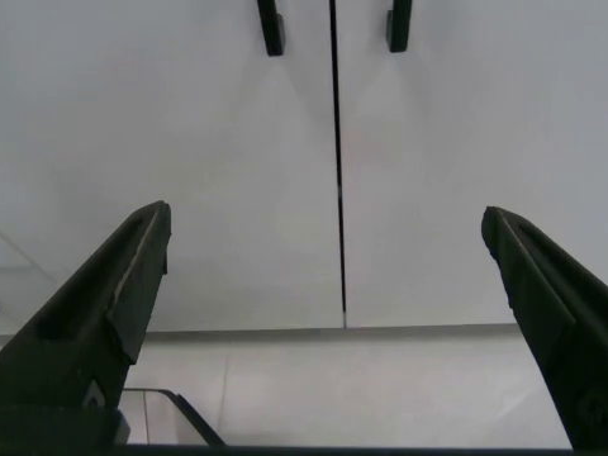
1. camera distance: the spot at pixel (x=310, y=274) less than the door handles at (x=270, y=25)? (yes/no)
No.
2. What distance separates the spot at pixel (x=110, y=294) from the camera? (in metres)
Approx. 0.085 m.
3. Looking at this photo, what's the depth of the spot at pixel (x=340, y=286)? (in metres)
Approx. 0.464 m.
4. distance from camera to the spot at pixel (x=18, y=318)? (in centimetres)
Approx. 66.2 cm.
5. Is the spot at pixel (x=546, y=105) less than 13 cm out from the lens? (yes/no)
No.
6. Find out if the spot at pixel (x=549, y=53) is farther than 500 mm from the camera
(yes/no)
No.
